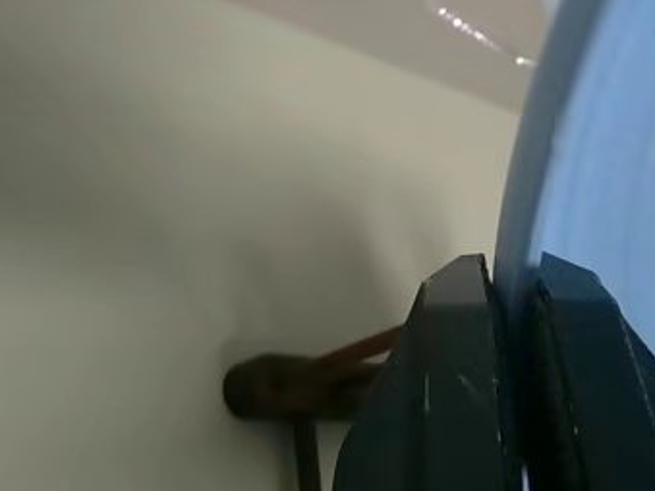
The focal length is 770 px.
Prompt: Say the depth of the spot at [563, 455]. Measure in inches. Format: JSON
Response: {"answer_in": 2.5}

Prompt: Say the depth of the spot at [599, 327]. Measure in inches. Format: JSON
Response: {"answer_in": 2.9}

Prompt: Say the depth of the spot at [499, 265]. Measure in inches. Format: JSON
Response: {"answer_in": 3.3}

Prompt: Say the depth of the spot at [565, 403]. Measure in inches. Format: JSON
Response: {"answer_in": 2.6}

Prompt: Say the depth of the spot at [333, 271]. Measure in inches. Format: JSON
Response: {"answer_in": 15.6}

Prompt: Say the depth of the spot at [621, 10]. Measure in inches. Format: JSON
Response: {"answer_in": 2.9}

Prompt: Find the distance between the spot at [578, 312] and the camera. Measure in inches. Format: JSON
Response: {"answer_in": 3.0}

